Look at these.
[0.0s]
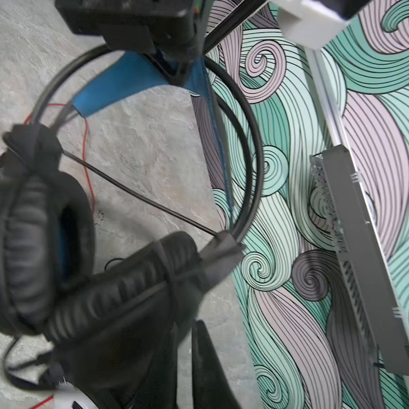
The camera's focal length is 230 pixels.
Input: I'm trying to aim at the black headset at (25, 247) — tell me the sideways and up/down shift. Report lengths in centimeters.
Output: left 8.3, then up 1.2
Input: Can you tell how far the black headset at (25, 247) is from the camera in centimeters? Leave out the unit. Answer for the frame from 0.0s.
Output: 12.2
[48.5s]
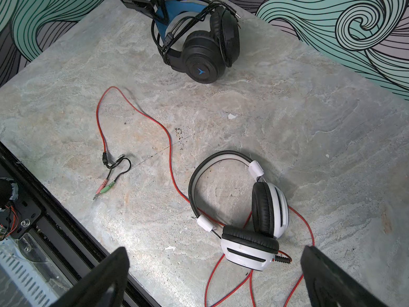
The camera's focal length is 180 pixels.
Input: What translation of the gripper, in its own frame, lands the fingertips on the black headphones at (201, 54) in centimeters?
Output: left 2.2, then up 9.6, then forward 34.0
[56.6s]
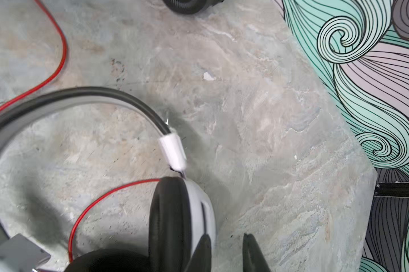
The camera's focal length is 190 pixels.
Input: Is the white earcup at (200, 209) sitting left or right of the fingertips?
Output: left
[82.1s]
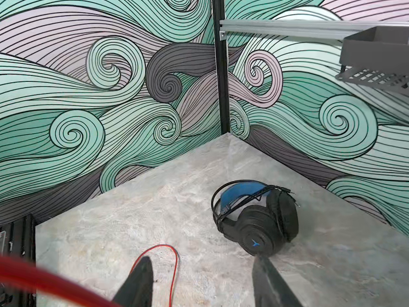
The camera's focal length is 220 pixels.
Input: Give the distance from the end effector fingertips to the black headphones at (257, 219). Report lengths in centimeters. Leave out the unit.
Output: 38.1
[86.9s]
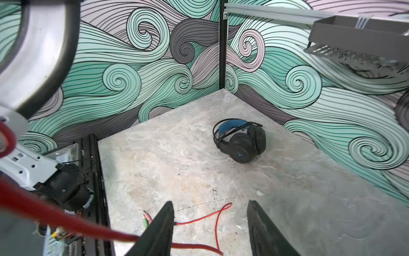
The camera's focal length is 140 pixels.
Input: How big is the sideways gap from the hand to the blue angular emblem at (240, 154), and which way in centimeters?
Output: right 10.7
